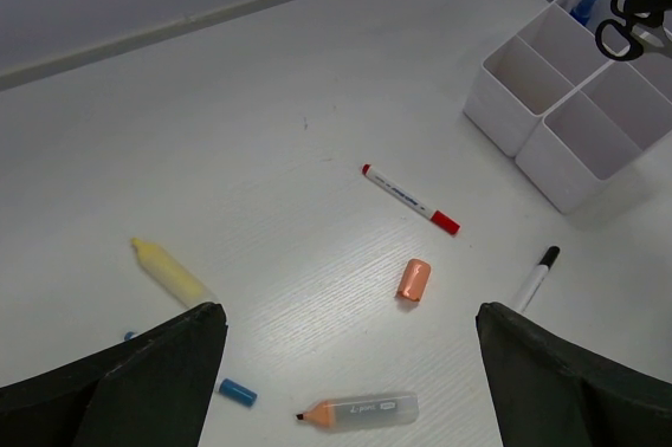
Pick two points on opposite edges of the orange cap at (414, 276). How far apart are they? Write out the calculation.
Actual size: about 4.1 cm
Edges: (407, 299), (420, 260)
Apparent size = sqrt((420 - 407)^2 + (299 - 260)^2) = 41 px
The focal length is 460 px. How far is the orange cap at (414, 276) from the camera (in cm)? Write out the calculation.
Distance = focal length * actual size / apparent size = 460 * 4.1 / 41 = 46.0 cm
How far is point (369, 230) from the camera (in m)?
0.475
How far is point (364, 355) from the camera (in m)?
0.417
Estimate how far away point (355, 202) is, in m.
0.487
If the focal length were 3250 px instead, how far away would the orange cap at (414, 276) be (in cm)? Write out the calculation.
Distance = focal length * actual size / apparent size = 3250 * 4.1 / 41 = 325.0 cm
